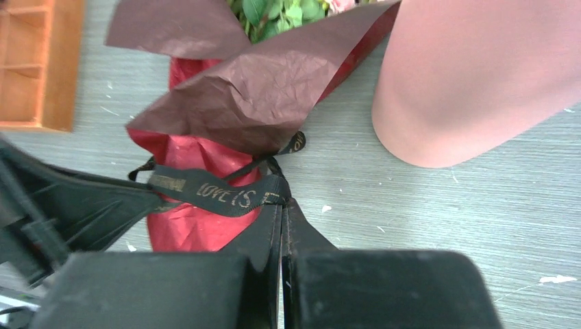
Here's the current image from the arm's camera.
Q1. Give me the depth of the spot at pixel column 493, row 20. I need it in m. No need to be exact. Tell me briefly.
A1. That's 0.09 m.

Q2. what is distance of the spot at pixel column 487, row 245 to the camera
I need it in m. No need to be exact. Tell me briefly.
A2. About 0.30 m.

Q3. How far is the spot at pixel column 522, row 66 from where the picture was taken? I need it in m. No need to be exact. Tell me briefly.
A3. Roughly 0.10 m.

Q4. Need depth of the spot at pixel column 518, row 237 from the camera. I need it in m. No need to be exact. Tell me briefly.
A4. 0.30 m, roughly.

Q5. Is the spot at pixel column 278, row 27 set back farther from the camera than the spot at pixel column 320, row 88?
A5. Yes

Q6. So how far away from us is the spot at pixel column 531, row 206 in this picture? I need it in m. No need to be exact. Tell me briefly.
A6. Somewhere near 0.30 m.

